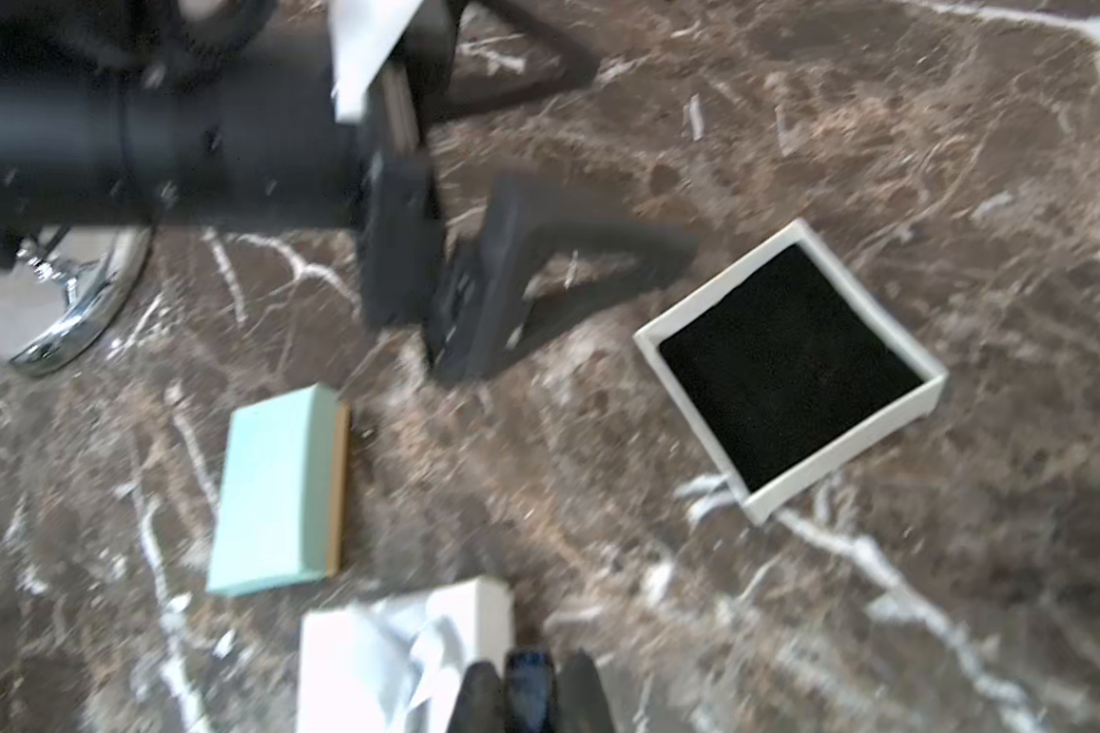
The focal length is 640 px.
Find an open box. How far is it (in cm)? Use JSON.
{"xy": [850, 448], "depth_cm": 20.9}
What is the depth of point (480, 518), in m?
0.273
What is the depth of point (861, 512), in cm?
21.9
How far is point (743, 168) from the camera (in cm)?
29.1
